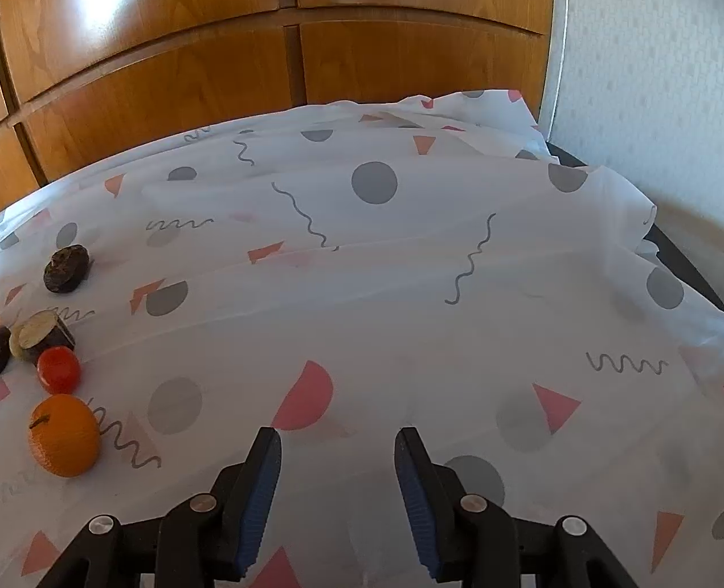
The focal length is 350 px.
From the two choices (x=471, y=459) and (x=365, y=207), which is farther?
(x=365, y=207)

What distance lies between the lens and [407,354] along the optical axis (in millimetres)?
163

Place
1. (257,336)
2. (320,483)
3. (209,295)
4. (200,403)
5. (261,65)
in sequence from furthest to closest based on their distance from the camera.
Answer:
(261,65) → (209,295) → (257,336) → (200,403) → (320,483)

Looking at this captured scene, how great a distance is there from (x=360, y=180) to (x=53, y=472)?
244 millimetres

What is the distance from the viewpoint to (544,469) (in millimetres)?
120

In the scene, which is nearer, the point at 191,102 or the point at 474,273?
the point at 474,273

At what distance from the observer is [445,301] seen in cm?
18.7

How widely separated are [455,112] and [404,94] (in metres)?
0.100

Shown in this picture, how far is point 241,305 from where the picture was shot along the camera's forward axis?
0.186 meters

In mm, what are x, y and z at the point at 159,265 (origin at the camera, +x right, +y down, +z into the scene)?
(-143, -25, 221)

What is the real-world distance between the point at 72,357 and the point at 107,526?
0.140 meters

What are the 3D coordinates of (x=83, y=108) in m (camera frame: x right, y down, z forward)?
(-0.339, -0.255, 0.294)

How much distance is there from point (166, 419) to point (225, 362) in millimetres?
41

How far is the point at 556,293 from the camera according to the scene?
0.636 ft

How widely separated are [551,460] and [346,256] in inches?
6.23

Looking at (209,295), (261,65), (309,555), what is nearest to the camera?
(309,555)

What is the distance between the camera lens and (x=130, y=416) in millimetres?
136

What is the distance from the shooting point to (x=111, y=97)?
303mm

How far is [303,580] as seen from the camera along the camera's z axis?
0.295 ft

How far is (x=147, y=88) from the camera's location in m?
0.317

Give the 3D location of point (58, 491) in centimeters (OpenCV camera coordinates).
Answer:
(-14.5, 8.8, 9.9)

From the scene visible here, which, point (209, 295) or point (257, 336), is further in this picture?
point (209, 295)

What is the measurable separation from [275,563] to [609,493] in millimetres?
144
